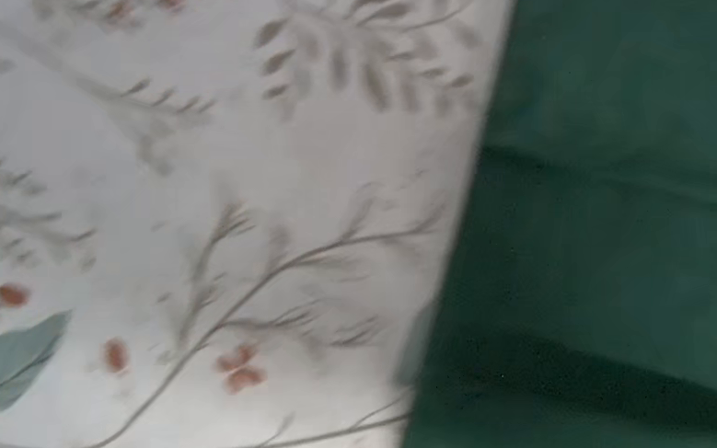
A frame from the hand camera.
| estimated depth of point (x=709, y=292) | 0.14 m |
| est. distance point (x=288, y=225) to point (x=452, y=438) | 0.07 m |
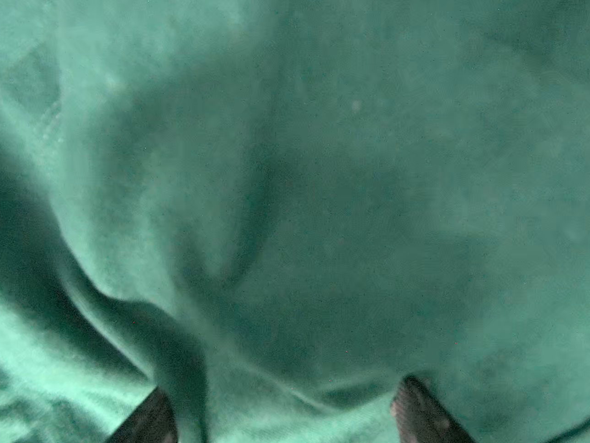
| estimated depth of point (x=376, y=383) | 0.09 m |
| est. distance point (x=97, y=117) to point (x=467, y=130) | 0.09 m |
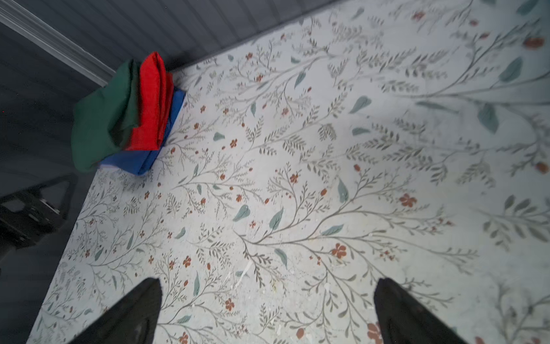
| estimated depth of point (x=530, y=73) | 0.23 m |
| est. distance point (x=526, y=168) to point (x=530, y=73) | 0.10 m |
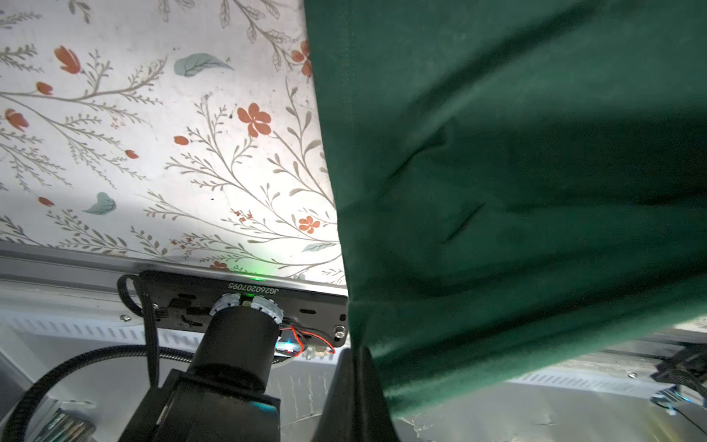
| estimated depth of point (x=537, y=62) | 0.13 m |
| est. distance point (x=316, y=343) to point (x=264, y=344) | 0.08 m |
